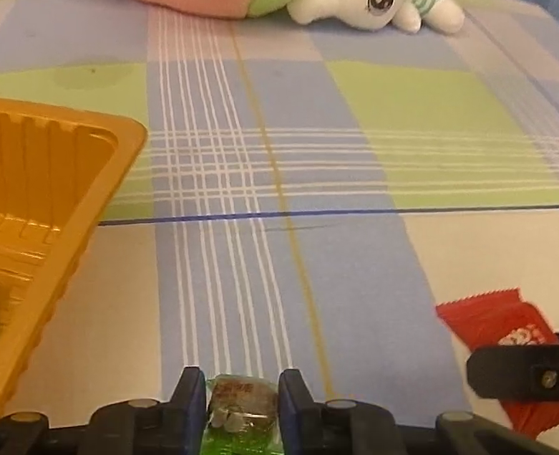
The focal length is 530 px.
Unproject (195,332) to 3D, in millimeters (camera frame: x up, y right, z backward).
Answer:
(-51, -41, -253)

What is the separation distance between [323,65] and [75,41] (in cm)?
22.0

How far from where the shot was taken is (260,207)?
31.6 cm

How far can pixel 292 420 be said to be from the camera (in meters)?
0.105

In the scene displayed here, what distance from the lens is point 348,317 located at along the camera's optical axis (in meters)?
0.270

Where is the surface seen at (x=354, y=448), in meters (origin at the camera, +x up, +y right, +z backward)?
(-0.036, 0.013, -0.083)

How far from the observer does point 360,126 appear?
0.384m

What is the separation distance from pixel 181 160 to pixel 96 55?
0.522ft

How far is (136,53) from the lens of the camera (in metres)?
0.423

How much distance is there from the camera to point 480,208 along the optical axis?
0.342m

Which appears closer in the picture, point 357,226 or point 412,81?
point 357,226

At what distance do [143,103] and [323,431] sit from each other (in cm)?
32.3

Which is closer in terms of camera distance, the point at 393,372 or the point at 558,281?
the point at 393,372

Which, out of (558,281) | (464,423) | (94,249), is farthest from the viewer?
(558,281)

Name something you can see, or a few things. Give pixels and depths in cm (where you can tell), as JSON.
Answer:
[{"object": "green candy", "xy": [243, 428]}, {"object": "checked cloth", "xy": [436, 141], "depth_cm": 38.6}]

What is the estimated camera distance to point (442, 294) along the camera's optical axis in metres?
0.288

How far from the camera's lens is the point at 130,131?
0.252 meters

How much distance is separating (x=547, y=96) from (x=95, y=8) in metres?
0.454
